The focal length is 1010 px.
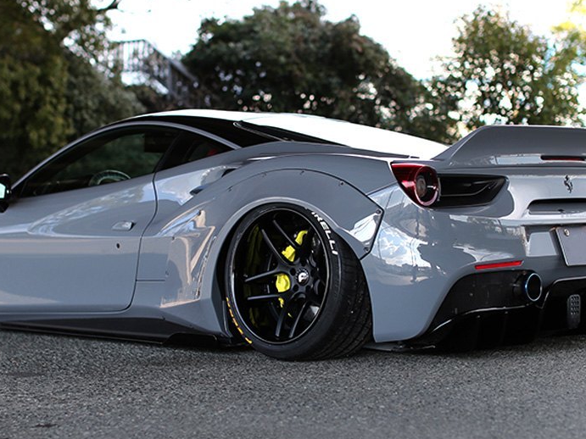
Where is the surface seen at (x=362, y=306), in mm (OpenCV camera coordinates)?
(310, 388, 4553)

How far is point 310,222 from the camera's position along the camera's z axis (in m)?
4.59

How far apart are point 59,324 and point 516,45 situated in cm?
1652

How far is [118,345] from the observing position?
5.62m

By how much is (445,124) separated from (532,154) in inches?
700

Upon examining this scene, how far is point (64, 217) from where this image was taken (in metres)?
5.67

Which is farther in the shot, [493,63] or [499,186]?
[493,63]

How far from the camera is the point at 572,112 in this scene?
2030 centimetres

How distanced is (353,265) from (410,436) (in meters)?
1.18

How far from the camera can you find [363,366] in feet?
15.3

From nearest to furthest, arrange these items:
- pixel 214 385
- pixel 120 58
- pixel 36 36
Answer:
pixel 214 385 → pixel 36 36 → pixel 120 58

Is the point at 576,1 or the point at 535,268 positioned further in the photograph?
the point at 576,1

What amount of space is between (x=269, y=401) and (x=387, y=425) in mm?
602

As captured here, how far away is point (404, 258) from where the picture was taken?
14.3 ft

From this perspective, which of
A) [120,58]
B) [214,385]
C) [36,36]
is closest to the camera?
[214,385]

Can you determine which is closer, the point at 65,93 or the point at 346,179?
the point at 346,179

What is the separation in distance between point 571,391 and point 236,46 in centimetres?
2340

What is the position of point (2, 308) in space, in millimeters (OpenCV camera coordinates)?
(-1741, 538, 6017)

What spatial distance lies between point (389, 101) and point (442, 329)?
22.7m

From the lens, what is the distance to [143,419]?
3787mm

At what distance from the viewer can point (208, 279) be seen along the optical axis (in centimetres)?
492

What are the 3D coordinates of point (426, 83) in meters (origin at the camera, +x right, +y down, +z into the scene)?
(2.90, -2.97, 22.21)

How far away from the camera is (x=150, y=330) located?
5218 mm
